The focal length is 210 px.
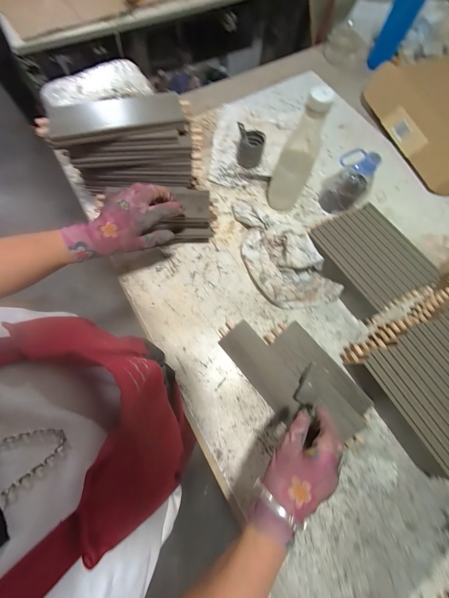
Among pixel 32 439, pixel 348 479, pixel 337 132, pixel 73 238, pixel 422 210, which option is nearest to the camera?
pixel 32 439

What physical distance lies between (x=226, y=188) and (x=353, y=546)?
2.437ft

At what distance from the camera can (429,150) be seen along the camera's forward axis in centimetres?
54.5

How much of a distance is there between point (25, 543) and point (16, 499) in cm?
2.3

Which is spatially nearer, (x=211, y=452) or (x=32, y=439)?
(x=32, y=439)

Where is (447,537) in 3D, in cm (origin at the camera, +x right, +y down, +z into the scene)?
(37.0, 39.7, 35.3)

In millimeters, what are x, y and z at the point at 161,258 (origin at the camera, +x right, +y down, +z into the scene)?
(-142, -92, 483)

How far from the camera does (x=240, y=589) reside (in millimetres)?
211

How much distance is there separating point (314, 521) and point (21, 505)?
42.6cm

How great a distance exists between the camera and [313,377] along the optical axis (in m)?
0.363

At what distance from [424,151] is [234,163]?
19.43 inches

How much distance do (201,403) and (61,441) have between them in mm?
260

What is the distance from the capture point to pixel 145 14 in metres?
0.867

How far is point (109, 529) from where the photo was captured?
14.4cm

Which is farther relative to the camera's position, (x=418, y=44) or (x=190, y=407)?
(x=418, y=44)

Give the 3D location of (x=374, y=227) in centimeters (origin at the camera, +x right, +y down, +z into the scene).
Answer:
(31.7, -15.1, 45.0)

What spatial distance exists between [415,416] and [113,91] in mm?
928

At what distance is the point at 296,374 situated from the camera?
15.27 inches

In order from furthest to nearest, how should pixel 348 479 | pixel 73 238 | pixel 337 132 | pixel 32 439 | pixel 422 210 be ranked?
pixel 337 132 > pixel 422 210 > pixel 348 479 > pixel 73 238 > pixel 32 439

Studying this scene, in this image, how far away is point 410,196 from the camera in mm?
566

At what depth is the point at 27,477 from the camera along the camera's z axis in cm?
13.5

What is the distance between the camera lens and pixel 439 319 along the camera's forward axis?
0.401 m

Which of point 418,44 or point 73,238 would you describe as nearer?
point 73,238
